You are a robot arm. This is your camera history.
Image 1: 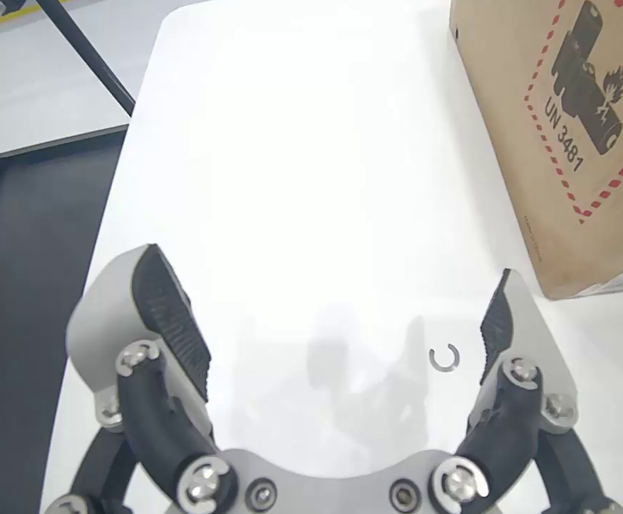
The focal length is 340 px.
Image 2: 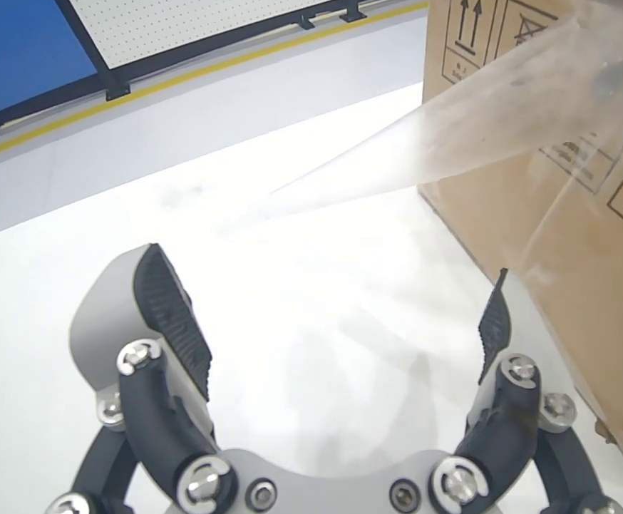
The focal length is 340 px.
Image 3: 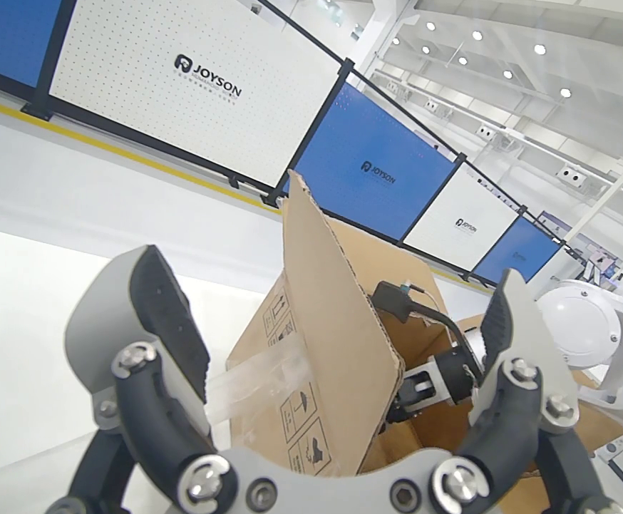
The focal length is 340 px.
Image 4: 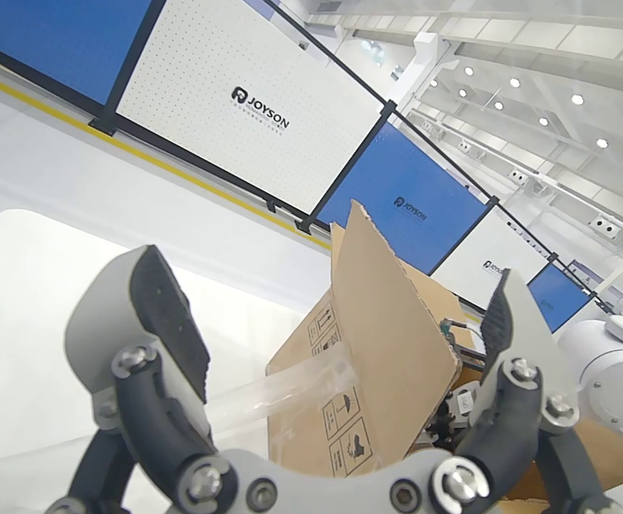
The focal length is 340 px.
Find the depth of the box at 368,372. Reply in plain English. It's 0.281m away.
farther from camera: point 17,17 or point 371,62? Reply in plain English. Point 371,62, by depth.
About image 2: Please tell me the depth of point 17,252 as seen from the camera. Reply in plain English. Roughly 0.319m.
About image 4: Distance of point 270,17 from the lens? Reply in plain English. 1.918m.
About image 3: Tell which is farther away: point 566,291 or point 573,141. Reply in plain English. Point 573,141, by depth.
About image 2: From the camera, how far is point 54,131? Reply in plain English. It's 1.819m away.
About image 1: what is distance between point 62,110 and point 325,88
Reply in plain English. Approximately 1.566m.
